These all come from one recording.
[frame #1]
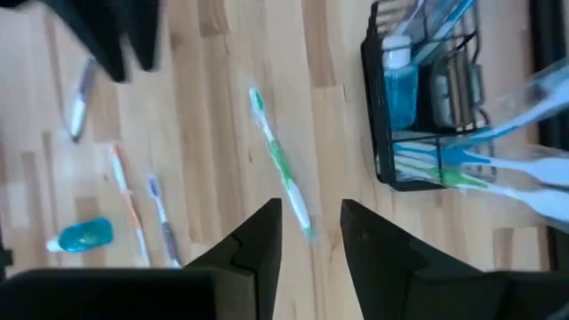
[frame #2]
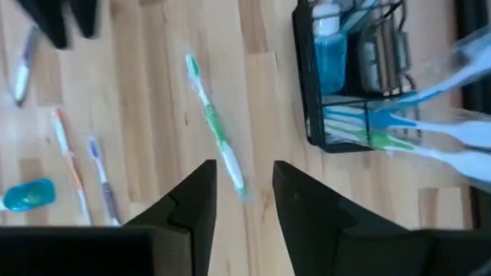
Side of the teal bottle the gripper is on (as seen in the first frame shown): right
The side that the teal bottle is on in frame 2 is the left.
